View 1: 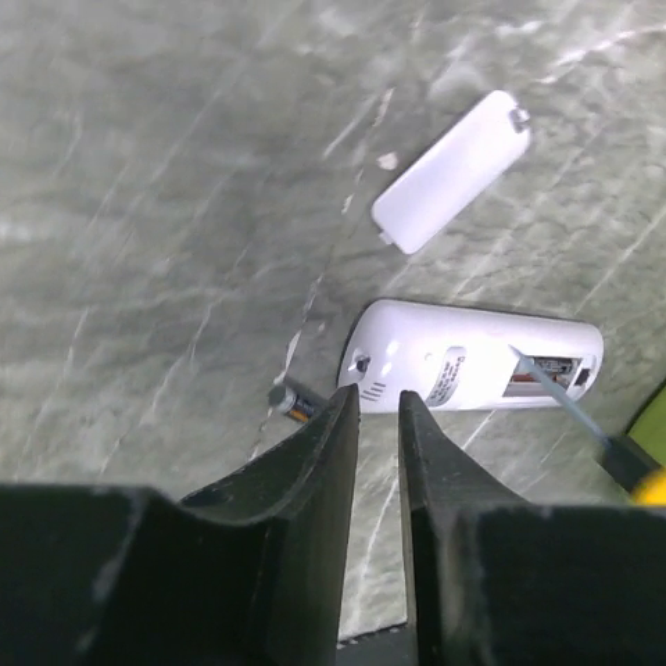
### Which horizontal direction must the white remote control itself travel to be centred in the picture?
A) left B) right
A) left

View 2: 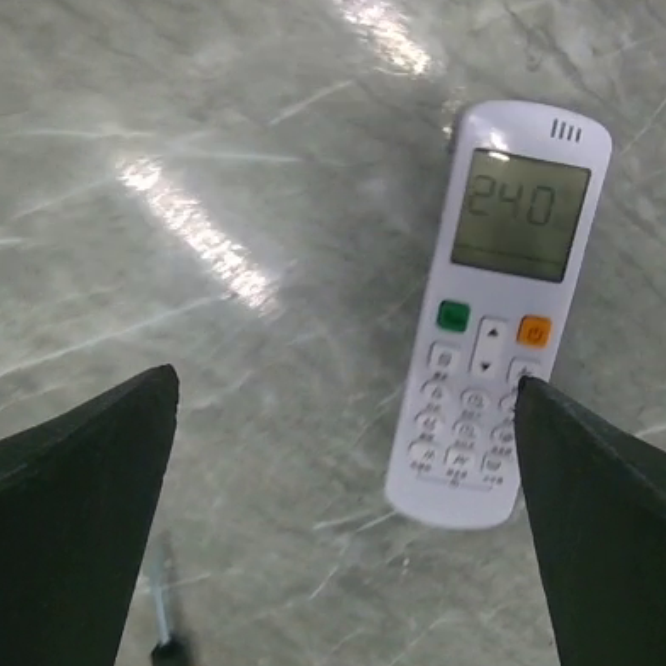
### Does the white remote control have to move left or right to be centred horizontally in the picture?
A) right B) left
B) left

